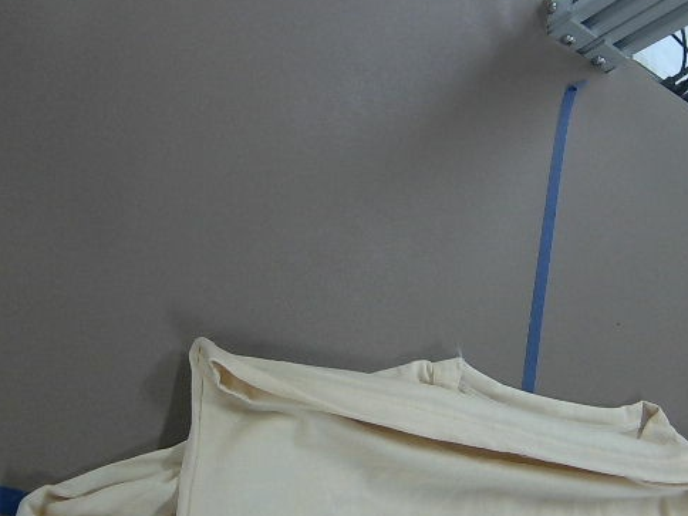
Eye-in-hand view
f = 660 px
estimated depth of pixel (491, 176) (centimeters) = 42.5
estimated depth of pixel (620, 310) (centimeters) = 45.9
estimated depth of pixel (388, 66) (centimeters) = 40.3
